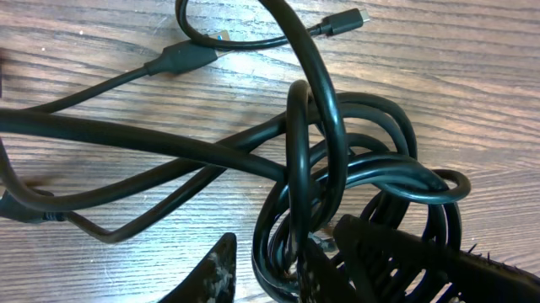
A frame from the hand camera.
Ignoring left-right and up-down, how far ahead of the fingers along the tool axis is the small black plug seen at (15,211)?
45 mm
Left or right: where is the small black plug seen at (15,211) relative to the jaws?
left
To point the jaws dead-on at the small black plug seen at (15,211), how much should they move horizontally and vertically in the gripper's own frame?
left: 135 mm; down: 20 mm
